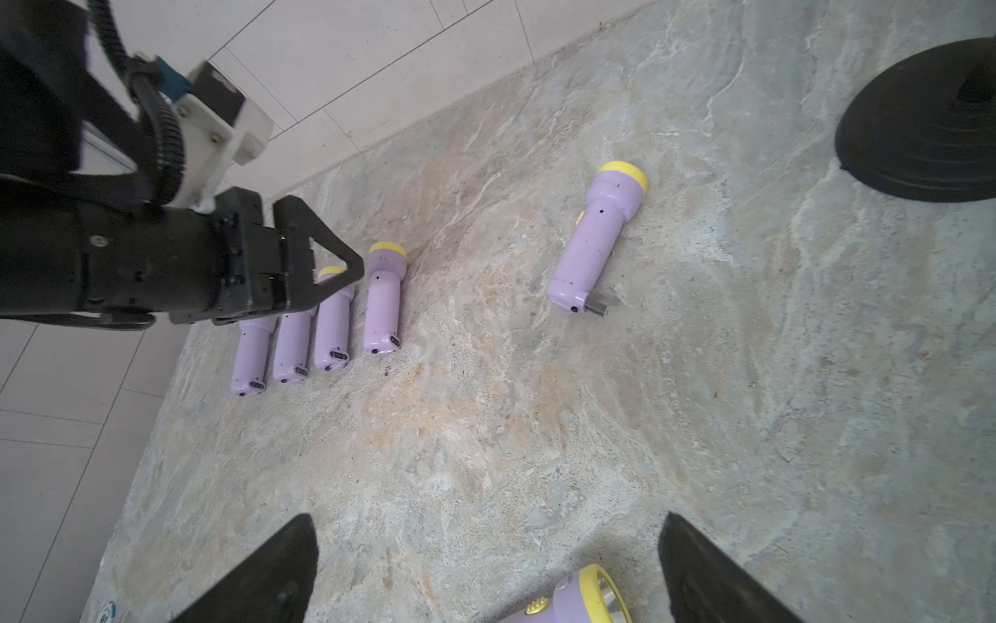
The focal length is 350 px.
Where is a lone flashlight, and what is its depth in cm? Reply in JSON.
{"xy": [595, 237], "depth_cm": 29.8}
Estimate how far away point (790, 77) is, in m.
0.306
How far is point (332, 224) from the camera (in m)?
0.579
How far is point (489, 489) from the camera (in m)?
0.300
